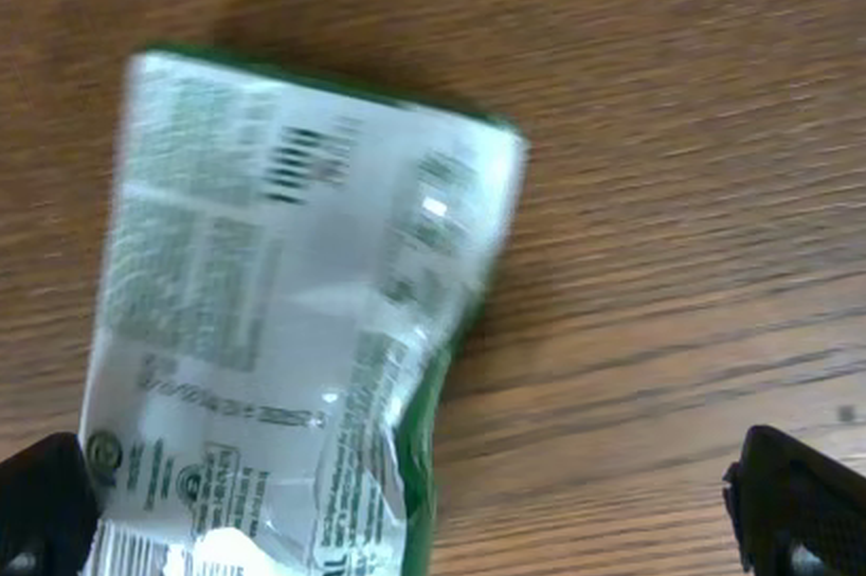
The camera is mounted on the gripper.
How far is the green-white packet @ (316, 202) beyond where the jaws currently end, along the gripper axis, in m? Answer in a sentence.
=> Only counting the approach direction, the green-white packet @ (316, 202) is forward of the fingertip plane by 0.012 m.
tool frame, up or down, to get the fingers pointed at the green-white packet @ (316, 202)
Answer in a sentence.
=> For pointing at the green-white packet @ (316, 202), the required vertical shift in the end effector's frame is up.
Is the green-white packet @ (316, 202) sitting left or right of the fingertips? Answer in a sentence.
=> Measured against the claw, the green-white packet @ (316, 202) lies left.
